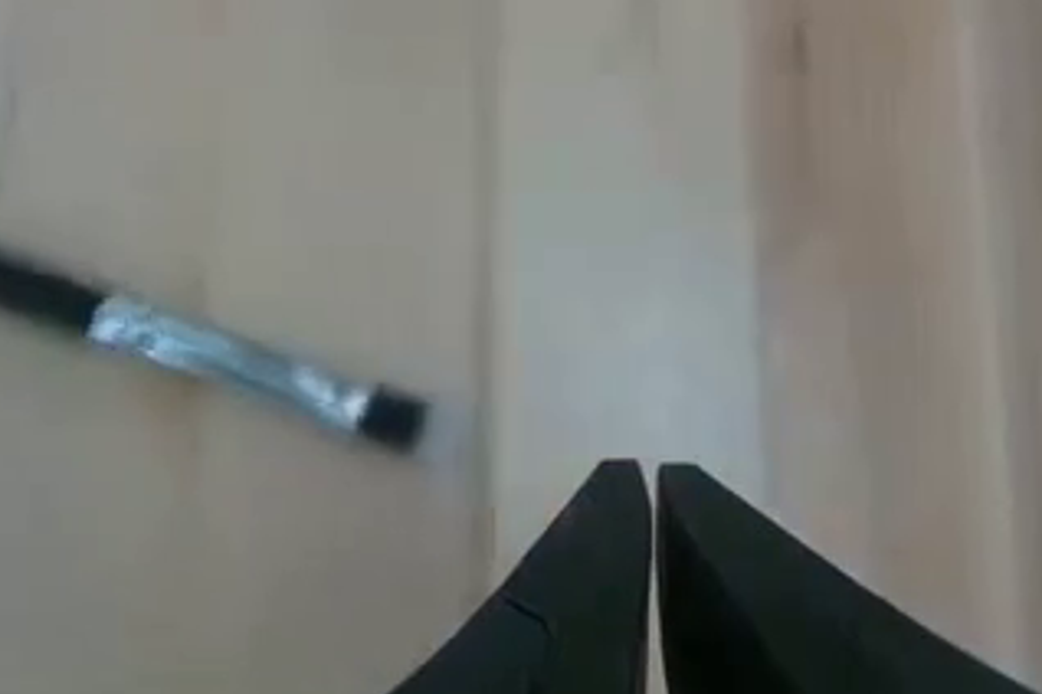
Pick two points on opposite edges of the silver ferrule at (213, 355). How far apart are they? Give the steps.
Real span ≈ 4.2 cm
Opposite edges: (97, 314), (365, 410)
Span in pixels = √((365 − 97)² + (410 − 314)²) = 285 px
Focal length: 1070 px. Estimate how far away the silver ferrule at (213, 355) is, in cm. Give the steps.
Depth = focal length × real span ÷ span in pixels = 1070 × 4.2 ÷ 285 = 15.8 cm
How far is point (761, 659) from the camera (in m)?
0.069
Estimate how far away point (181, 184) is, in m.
0.163
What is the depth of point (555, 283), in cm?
17.0
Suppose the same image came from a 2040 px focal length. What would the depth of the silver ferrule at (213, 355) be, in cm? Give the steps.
Depth = focal length × real span ÷ span in pixels = 2040 × 4.2 ÷ 285 = 30.1 cm
